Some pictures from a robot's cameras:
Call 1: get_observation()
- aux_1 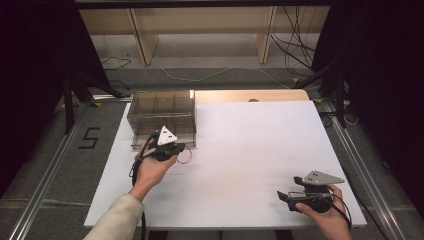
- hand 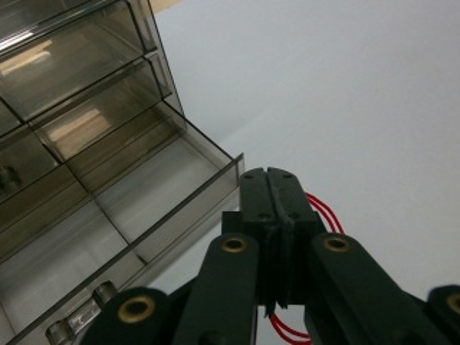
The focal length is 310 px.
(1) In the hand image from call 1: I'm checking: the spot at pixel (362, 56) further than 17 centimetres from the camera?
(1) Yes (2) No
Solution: (1) Yes
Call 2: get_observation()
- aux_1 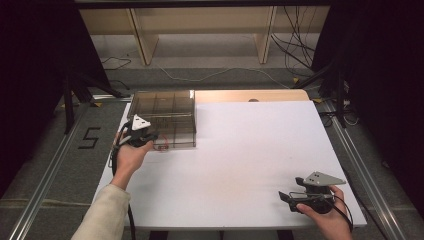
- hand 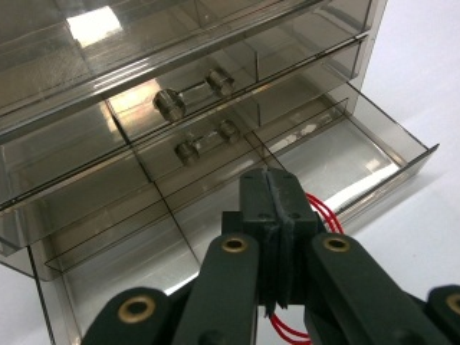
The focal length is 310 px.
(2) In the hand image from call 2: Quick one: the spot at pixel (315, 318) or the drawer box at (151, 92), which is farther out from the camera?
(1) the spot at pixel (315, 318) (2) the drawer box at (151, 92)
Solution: (2) the drawer box at (151, 92)
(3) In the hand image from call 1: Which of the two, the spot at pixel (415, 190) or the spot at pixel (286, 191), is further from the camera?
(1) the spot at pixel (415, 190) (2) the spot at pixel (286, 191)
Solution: (1) the spot at pixel (415, 190)
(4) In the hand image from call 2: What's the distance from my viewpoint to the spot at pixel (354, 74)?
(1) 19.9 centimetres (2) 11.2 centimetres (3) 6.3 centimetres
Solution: (1) 19.9 centimetres
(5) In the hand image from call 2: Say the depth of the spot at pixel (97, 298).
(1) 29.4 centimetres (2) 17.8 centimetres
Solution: (2) 17.8 centimetres
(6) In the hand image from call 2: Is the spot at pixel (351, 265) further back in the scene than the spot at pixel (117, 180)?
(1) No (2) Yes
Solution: (1) No
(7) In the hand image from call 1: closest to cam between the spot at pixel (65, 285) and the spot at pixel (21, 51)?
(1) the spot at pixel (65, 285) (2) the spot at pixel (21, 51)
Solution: (2) the spot at pixel (21, 51)
